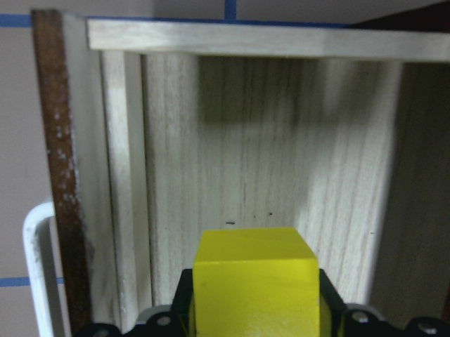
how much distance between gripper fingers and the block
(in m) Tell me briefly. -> It measures 0.029 meters.
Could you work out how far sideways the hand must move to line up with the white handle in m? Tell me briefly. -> Roughly 0.107 meters to the left.
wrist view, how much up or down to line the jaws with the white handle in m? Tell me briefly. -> It's 0.011 meters up.
